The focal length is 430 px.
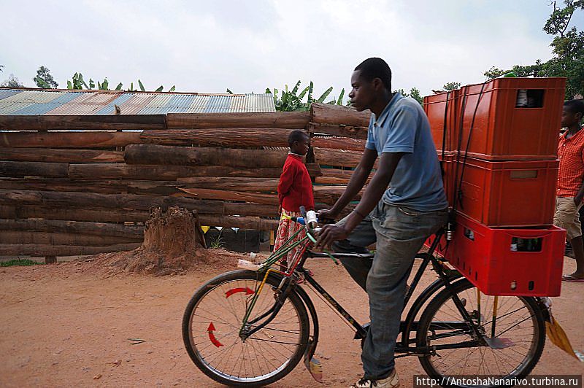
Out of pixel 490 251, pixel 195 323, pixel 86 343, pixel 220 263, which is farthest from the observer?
pixel 220 263

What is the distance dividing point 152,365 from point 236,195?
3458 millimetres

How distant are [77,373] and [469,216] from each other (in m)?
3.00

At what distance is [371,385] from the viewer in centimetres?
273

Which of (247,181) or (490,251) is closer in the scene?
(490,251)

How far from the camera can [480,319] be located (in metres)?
2.95

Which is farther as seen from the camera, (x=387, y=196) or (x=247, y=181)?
(x=247, y=181)

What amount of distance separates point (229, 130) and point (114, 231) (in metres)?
2.33

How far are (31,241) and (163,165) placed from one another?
2458 millimetres

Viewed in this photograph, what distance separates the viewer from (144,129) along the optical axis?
6520 millimetres

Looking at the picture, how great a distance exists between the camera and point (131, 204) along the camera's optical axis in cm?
659

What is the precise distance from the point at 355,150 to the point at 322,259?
175 centimetres

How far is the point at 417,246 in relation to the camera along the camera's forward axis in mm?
2631

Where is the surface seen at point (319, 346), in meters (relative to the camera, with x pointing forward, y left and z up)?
(3.68, -0.23, -1.29)

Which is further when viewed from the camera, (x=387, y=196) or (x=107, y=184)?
(x=107, y=184)

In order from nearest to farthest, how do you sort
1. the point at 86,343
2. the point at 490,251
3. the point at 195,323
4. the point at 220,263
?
the point at 490,251, the point at 195,323, the point at 86,343, the point at 220,263

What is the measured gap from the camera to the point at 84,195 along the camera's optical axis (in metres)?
6.64

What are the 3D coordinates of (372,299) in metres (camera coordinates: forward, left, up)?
(2.70, -0.50, -0.66)

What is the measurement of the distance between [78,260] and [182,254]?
5.75 feet

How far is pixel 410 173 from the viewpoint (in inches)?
100

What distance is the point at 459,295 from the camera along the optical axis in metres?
2.94

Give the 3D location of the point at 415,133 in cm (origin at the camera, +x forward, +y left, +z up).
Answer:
(240, -68, 33)

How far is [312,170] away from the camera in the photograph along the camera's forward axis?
6.48 m
